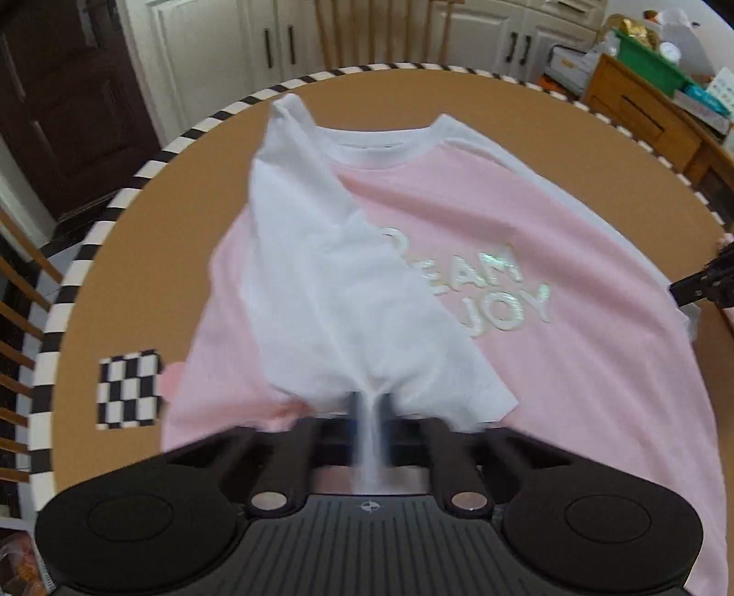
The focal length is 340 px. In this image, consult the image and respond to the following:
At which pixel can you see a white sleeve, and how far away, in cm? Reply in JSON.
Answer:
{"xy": [330, 284], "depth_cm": 16.9}

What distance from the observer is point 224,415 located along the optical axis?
0.154m

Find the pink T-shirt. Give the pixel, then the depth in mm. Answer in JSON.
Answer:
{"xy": [528, 367], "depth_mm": 180}

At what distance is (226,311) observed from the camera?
0.184m

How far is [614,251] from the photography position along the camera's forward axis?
0.211m

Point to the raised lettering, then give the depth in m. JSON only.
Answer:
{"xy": [496, 294], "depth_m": 0.203}

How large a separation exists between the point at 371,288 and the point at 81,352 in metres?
0.204

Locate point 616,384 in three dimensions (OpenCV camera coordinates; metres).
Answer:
(0.153, 0.041, 0.174)

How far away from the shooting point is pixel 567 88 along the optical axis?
0.799 meters

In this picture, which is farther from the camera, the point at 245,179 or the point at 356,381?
the point at 245,179

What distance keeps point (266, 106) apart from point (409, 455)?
38.1cm

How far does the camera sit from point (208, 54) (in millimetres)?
666

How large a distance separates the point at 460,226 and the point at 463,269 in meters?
0.034

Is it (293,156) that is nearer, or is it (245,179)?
(293,156)

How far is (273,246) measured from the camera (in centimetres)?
18.2

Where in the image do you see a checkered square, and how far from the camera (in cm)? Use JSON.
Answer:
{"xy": [131, 390], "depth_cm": 16.6}

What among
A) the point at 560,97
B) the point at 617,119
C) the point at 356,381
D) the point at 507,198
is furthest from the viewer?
the point at 617,119

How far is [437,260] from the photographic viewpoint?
8.37 inches

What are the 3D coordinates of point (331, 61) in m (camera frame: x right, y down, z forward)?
(-0.110, -0.712, 0.754)

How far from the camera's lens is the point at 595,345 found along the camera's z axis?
18.7 centimetres

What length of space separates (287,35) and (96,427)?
101.5 cm
